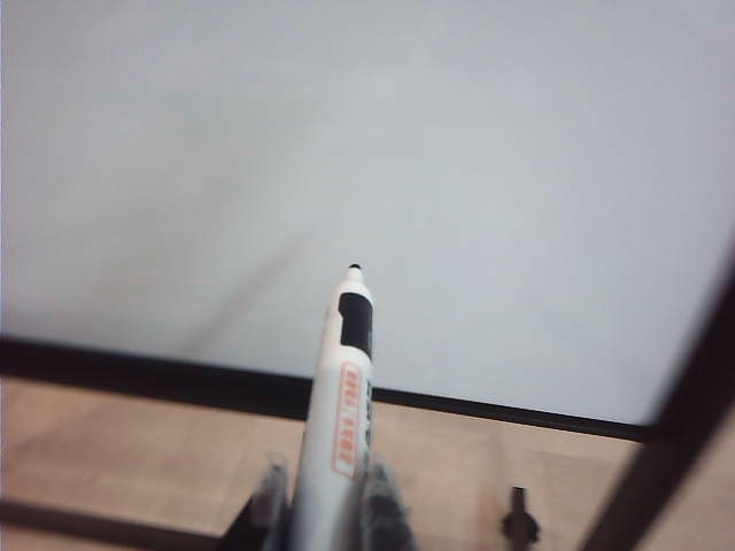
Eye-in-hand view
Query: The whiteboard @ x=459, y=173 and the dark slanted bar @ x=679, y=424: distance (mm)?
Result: Approximately 221 mm.
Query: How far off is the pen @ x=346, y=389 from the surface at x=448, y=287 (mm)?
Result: Approximately 192 mm.
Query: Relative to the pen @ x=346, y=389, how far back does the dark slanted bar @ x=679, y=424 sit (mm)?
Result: Approximately 209 mm.
